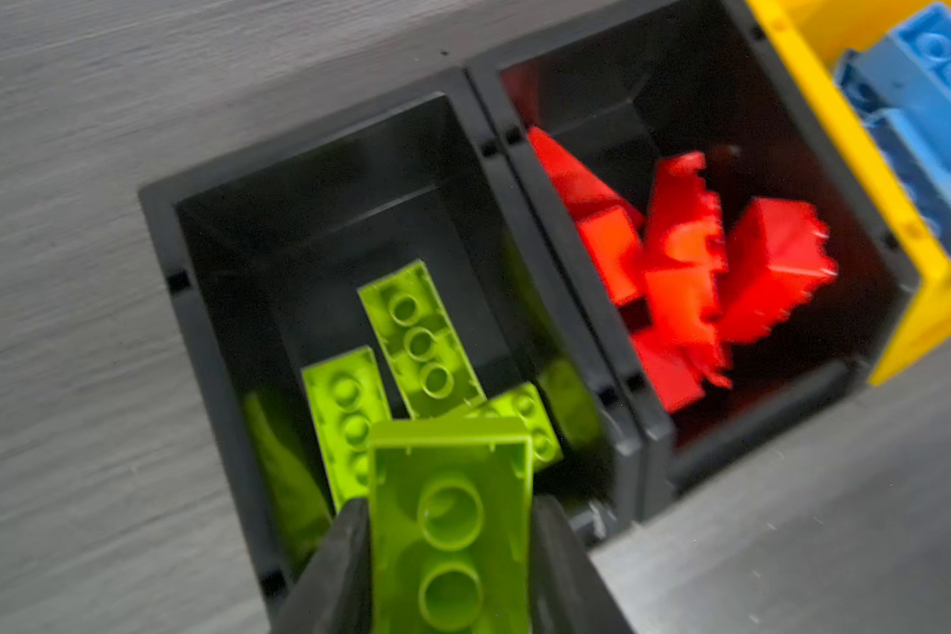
Input: Seen from the camera, does the lime green lego at x=451, y=471 have to move closer or farther to get over to the outer black bin at x=659, y=77?
A) closer B) farther
Output: B) farther
Input: hey, quick one: if someone slid the lime green lego at x=451, y=471 over to the green brick at x=342, y=383, would it be getting closer to the camera or farther from it?
A) farther B) closer
Output: A) farther
Input: To get the outer black bin at x=659, y=77 over to the green brick at x=342, y=383, would it have to go right or left in the image?
A) right B) left
Output: B) left
Input: Versus the outer black bin at x=659, y=77, is the lime green lego at x=451, y=471 further right or further left in the image?
A) left B) right
Output: A) left
Input: For reaching the lime green lego at x=451, y=471, does the outer black bin at x=659, y=77 go up or down in the picture?
A) up B) down
Output: B) down
Input: On screen, must the outer black bin at x=659, y=77 move down or up to reach the green brick at x=342, y=383?
A) down B) up
Output: A) down
